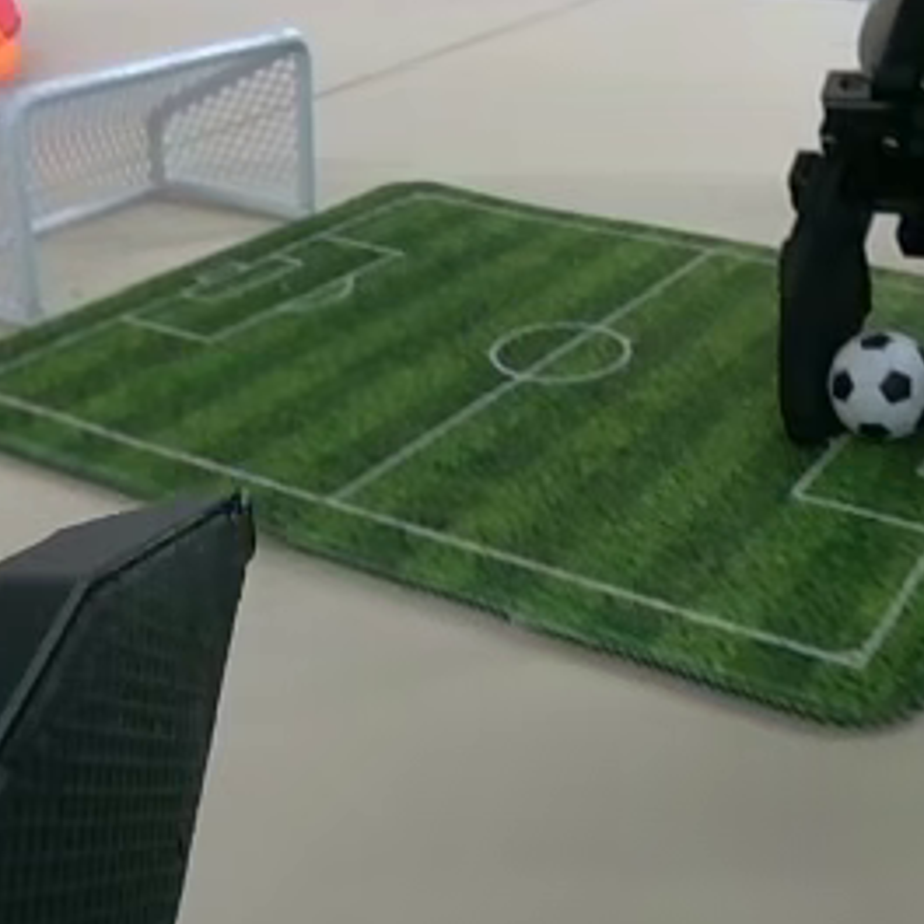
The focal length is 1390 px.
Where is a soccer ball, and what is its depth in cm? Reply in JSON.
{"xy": [883, 386], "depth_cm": 28.3}
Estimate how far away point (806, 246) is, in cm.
29.4
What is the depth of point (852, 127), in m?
0.294
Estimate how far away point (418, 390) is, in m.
0.305
